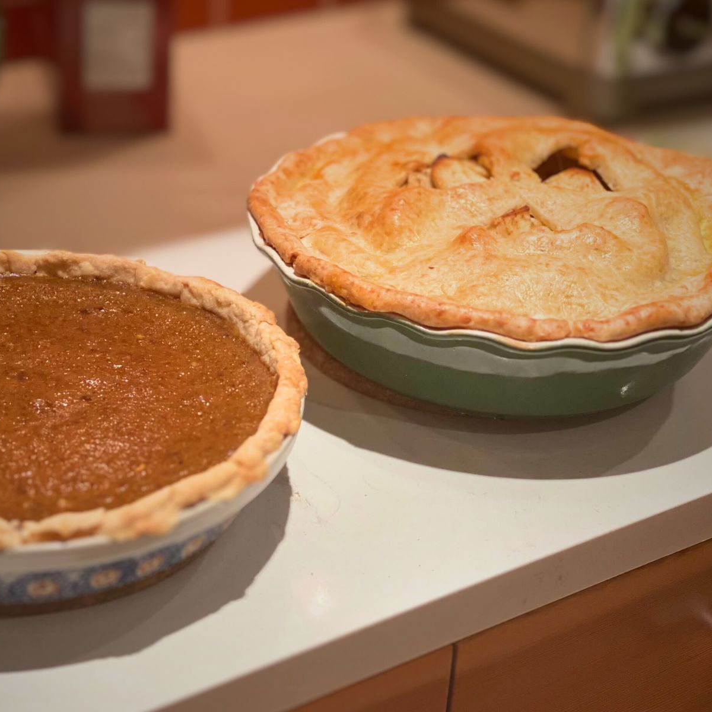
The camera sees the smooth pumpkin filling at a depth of 0.709 meters.
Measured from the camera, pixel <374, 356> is 0.757 meters away.
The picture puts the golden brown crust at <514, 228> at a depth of 0.784 meters.
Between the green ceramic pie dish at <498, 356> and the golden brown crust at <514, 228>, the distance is 0.093 meters.
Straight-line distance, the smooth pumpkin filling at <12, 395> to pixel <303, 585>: 0.157 meters.
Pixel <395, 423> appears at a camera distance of 0.787 meters.
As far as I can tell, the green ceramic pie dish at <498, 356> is 0.719 meters from the camera.
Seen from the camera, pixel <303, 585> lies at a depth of 0.688 meters.
